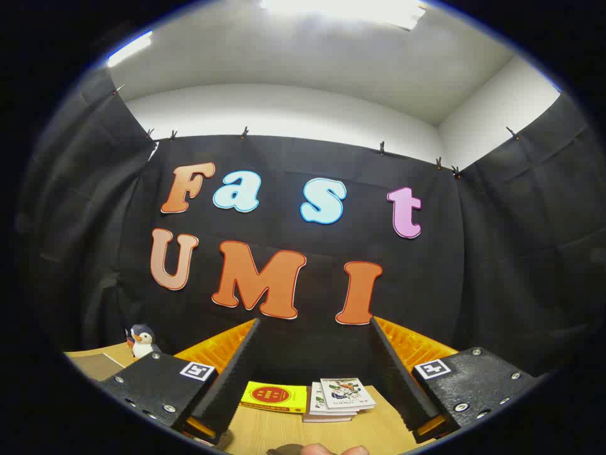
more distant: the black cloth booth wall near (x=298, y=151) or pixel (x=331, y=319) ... the black cloth booth wall near (x=298, y=151)
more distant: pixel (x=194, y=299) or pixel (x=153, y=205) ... pixel (x=153, y=205)
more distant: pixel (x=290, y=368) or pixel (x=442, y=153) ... pixel (x=442, y=153)
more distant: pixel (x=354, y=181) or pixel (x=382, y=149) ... pixel (x=382, y=149)
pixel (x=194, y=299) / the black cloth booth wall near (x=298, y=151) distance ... 38.7 inches
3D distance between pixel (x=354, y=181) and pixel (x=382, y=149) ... 16.2 inches
